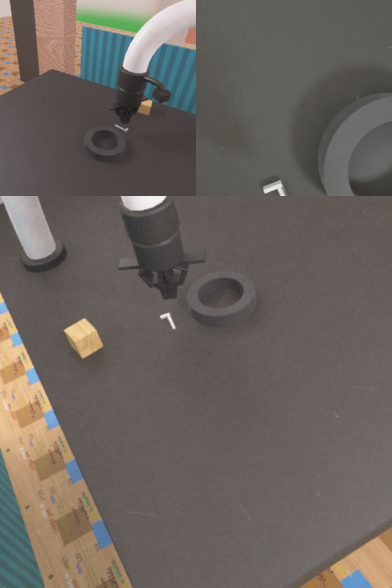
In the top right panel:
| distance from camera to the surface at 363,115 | 15.1 cm |
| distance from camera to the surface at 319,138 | 17.5 cm |
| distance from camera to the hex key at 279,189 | 17.1 cm |
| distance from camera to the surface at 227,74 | 16.6 cm |
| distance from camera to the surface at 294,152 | 17.4 cm |
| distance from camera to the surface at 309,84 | 17.1 cm |
